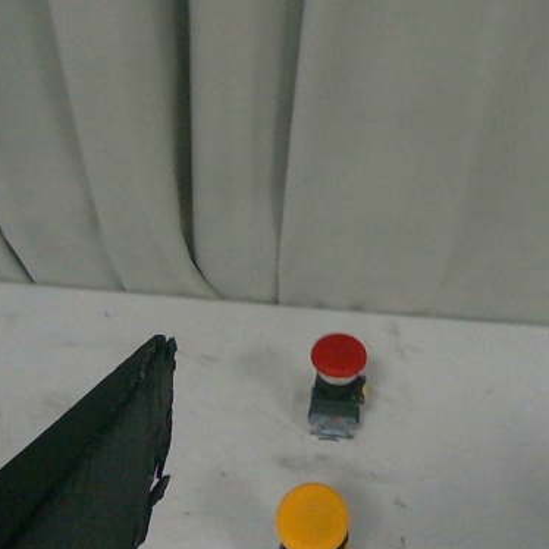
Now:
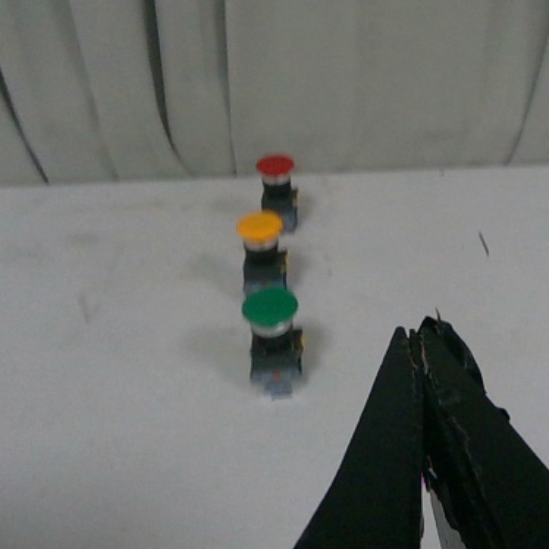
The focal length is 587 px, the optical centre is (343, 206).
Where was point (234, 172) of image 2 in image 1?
[275, 302]
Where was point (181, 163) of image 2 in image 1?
[207, 284]
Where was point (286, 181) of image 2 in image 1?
[352, 381]
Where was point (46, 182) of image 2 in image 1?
[31, 282]
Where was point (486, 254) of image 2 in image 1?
out of view
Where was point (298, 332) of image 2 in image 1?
out of view
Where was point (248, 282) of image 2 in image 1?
out of view
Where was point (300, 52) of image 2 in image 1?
[391, 181]
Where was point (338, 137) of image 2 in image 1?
[423, 281]
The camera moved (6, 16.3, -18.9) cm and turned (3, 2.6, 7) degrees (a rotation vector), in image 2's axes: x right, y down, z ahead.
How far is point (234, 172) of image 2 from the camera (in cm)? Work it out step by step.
Same point in image 1: (275, 302)
Lens distortion: small
Corrected for the turn = (275, 302) rotated by (-3, -2.6, -7) degrees = (261, 344)
Parallax in y = 344 - 172 = 172 px
Pixels from centre = 344 - 206 = 138 px
Depth = (focal length * move down - pixels from centre * move ahead) / parallax = (587 * 16.3 - 138 * (-18.9)) / 172 = (9568.1 - (-2608.2)) / 172 = 12176.3 / 172 = 70.8 cm
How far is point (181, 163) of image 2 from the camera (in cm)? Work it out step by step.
Same point in image 1: (207, 284)
Lens distortion: small
Corrected for the turn = (207, 284) rotated by (-3, -2.6, -7) degrees = (190, 335)
Parallax in y = 335 - 163 = 172 px
Pixels from centre = 335 - 206 = 129 px
Depth = (focal length * move down - pixels from centre * move ahead) / parallax = (587 * 16.3 - 129 * (-18.9)) / 172 = (9568.1 - (-2438.1)) / 172 = 12006.2 / 172 = 69.8 cm
